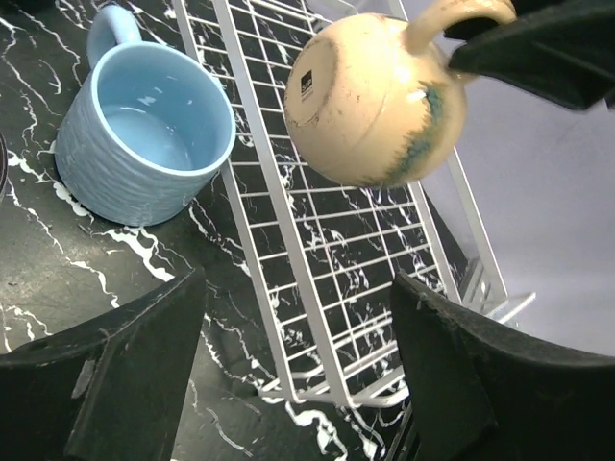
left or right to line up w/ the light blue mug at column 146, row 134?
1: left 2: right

1

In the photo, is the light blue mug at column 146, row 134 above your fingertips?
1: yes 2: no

1

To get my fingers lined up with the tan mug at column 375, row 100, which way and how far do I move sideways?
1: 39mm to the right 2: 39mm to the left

1

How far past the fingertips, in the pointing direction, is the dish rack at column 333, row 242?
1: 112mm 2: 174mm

2

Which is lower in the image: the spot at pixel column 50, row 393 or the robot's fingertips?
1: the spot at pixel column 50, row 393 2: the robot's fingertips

1

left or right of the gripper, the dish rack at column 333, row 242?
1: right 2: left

1

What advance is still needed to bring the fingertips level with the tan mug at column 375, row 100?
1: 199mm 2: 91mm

2

